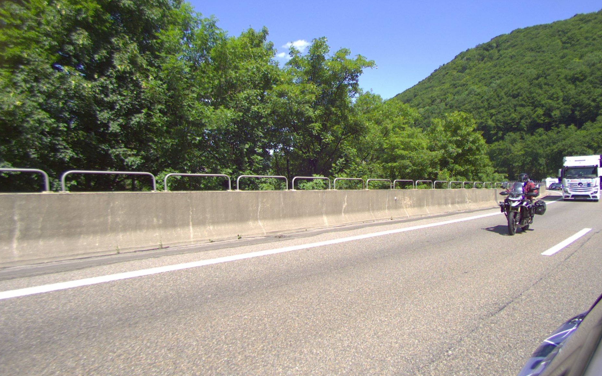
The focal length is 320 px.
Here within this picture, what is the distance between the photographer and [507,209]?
32.6 feet

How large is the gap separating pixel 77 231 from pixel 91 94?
209 inches

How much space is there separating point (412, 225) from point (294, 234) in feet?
14.5

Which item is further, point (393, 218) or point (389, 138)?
point (389, 138)

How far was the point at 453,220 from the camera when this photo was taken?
12.5 meters

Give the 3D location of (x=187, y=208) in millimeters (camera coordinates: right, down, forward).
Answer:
(-2659, 452, 7466)

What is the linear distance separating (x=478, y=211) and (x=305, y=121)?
38.0ft

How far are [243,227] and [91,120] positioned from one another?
7.01 meters

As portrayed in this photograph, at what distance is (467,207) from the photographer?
18102 mm

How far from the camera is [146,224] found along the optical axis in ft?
22.5

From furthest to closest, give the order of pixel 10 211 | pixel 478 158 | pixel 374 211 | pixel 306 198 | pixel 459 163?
pixel 478 158 > pixel 459 163 > pixel 374 211 > pixel 306 198 > pixel 10 211

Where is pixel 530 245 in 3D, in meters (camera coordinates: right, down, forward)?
(5.45, 1.32, 7.74)

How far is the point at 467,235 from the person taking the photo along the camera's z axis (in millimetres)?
9250

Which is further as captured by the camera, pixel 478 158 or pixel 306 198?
pixel 478 158

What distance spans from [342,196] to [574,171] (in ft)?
98.3

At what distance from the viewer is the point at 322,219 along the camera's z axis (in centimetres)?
1035

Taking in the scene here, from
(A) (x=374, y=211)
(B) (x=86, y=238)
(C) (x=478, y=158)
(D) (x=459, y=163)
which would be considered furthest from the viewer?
(C) (x=478, y=158)

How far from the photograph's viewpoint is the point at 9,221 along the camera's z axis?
5424mm

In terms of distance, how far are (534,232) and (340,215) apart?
5.80 m

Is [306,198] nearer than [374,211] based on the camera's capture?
Yes

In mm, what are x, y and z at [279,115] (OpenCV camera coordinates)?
(-1228, -3952, 17980)

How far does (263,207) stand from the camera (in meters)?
8.91

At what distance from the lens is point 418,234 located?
9.33 meters
